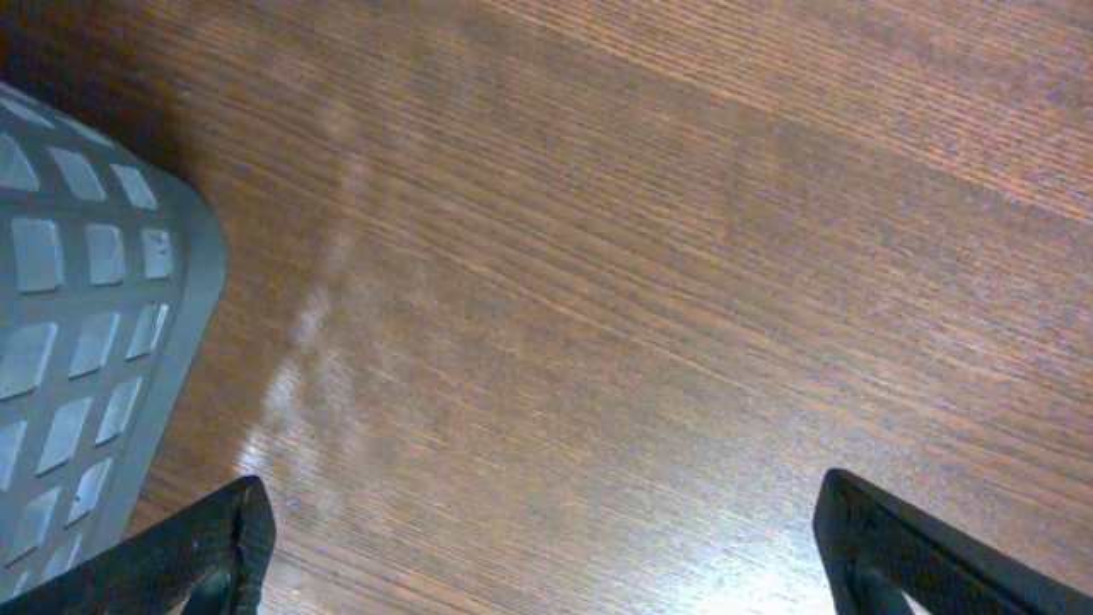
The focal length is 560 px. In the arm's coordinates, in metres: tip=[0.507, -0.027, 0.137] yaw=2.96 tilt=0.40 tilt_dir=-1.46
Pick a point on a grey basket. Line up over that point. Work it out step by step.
Grey basket: pixel (111, 241)
Spot straight below the gripper: (584, 363)
Gap right in the image: about -0.150 m
Gap up in the image: about 0.047 m
Image right, in the arm's axes = (cos(yaw), sin(yaw)) = (cos(2.96), sin(2.96)) = (-0.984, 0.181)
Image up, in the arm's axes = (-sin(yaw), cos(yaw)) = (-0.181, -0.984)
Move = gap right * image right + gap up * image up = -0.150 * (-0.984, 0.181) + 0.047 * (-0.181, -0.984) = (0.139, -0.073) m
Goal = tip + move = (0.507, -0.027) + (0.139, -0.073) = (0.646, -0.100) m
Distance to move = sqrt(0.139^2 + (-0.073)^2) = 0.157 m
Lined up before moving (within 0.02 m)? 0.157 >= 0.02, so no
